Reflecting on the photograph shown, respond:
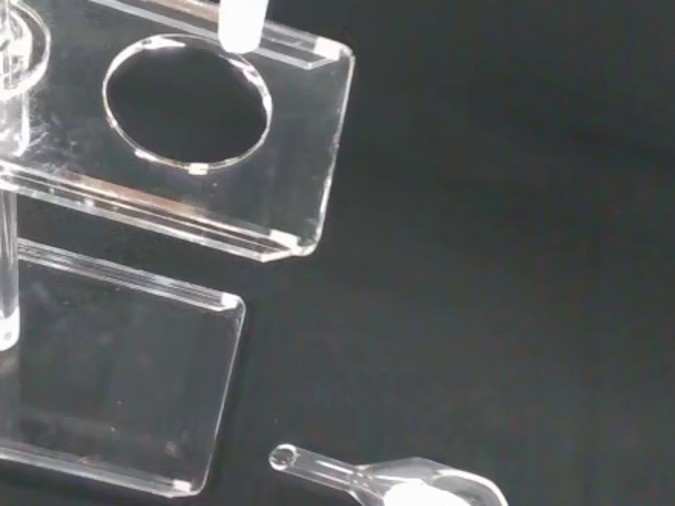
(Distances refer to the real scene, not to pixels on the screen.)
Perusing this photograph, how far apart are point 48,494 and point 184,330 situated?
0.303 ft

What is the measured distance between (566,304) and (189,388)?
0.671ft

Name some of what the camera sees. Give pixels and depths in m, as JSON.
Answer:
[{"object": "stand", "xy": [192, 169], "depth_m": 0.244}, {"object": "small scoop", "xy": [422, 503], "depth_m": 0.409}]

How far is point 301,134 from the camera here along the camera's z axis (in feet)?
0.845

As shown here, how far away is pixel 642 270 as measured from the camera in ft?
1.701

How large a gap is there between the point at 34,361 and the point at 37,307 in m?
0.026

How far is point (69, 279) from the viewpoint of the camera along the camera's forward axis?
0.422 metres

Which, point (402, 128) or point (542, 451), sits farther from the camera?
point (402, 128)

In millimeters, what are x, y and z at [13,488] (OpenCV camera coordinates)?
(-129, 94, 372)

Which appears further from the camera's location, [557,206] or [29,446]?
[557,206]

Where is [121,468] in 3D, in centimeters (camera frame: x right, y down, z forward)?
(-8.9, 8.9, 38.6)

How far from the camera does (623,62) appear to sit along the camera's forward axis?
60.2 centimetres

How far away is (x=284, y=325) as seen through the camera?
1.448ft

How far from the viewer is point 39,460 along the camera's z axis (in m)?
0.379

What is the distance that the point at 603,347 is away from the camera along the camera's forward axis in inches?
19.11

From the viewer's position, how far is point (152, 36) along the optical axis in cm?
26.2

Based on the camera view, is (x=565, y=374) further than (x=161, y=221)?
Yes

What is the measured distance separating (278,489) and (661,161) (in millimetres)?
314
